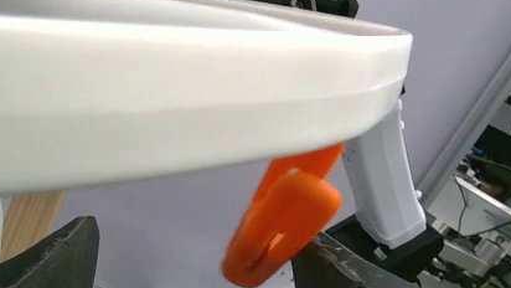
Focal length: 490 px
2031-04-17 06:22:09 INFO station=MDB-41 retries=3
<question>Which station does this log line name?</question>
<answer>MDB-41</answer>
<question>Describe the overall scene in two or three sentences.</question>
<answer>A pale object with a smooth curved edge fills the top of a close-up view, with a bright orange slotted piece just below it. Dark gripper parts show along the bottom, and a white and black device stands to the right. Behind them are a plain greyish-lilac surface and, at the far right, a cluttered area with cables.</answer>
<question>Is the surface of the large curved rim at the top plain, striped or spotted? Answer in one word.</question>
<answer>Plain</answer>
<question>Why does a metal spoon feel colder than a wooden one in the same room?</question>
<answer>Metal conducts heat away from your hand faster than wood does.</answer>
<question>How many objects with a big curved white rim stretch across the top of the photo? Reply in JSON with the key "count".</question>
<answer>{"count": 1}</answer>
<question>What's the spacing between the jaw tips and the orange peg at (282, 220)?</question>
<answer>roughly 0.038 meters</answer>
